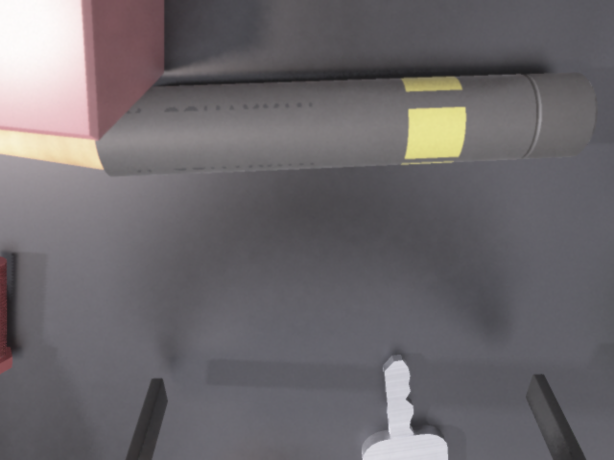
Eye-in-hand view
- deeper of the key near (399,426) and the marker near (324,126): The key
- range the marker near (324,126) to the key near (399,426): 10 centimetres
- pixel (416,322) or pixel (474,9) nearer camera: Pixel (474,9)
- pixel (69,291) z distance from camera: 13 centimetres
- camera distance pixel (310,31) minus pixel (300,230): -2 centimetres
